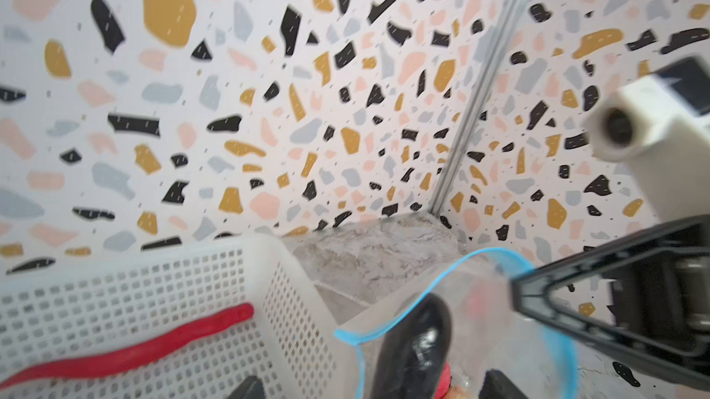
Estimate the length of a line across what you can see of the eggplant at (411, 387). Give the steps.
Physical size ≈ 4.0 cm
Opposite edges: (374, 375), (434, 395)
Size in the image = sqrt((434 - 374)^2 + (395 - 375)^2) = 63 px
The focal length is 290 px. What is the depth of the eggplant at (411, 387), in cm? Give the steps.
Distance from the camera = focal length * physical size / size in the image = 290 * 4.0 / 63 = 18.4 cm
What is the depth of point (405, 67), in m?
0.57
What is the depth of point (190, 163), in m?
0.44
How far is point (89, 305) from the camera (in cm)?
32.0
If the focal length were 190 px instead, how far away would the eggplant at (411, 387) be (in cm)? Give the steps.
Distance from the camera = focal length * physical size / size in the image = 190 * 4.0 / 63 = 12.1 cm
